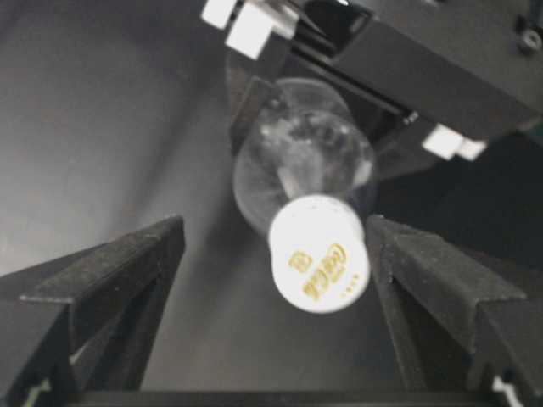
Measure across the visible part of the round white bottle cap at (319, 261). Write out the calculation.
Actual size ≈ 3.8 cm
Opposite edges: (308, 195), (328, 312)
Size in the image = √((328 - 308)² + (312 - 195)²) = 119 px
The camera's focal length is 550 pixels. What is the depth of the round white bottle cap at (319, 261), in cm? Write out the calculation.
Distance from the camera = focal length · actual size / size in the image = 550 · 3.8 / 119 = 17.6 cm
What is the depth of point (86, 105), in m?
0.349
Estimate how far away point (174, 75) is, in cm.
34.2
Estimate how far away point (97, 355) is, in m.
0.121
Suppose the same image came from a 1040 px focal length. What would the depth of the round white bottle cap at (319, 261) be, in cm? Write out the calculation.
Distance from the camera = focal length · actual size / size in the image = 1040 · 3.8 / 119 = 33.2 cm
